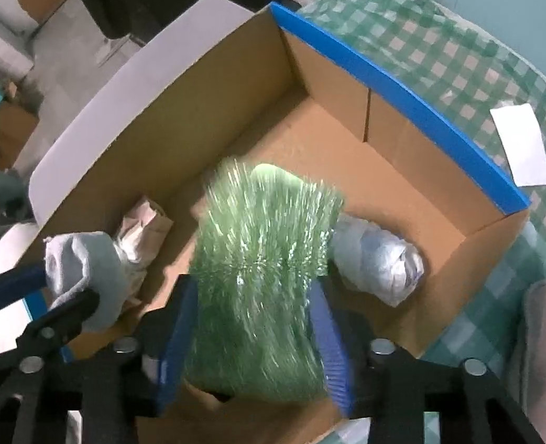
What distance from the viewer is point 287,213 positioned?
161 millimetres

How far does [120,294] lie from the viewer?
181mm

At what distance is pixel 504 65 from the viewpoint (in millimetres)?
536

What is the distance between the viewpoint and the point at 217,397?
0.252 m

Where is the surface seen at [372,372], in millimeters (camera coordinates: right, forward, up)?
(27, 76, -40)

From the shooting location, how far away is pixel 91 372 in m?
0.065

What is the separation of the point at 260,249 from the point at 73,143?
0.337 metres

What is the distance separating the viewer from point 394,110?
191 millimetres

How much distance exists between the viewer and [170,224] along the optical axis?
0.920 feet

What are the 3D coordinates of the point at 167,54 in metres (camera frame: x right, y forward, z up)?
(-0.128, 0.345, 0.206)

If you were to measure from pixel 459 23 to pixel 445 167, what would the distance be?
25.94 inches

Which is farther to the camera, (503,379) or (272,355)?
(503,379)

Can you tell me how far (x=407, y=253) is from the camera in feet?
0.661

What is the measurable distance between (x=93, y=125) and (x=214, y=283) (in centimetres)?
31.7

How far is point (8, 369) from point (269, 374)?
11.3cm

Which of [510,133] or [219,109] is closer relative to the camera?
[219,109]

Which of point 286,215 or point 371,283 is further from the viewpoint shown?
point 371,283

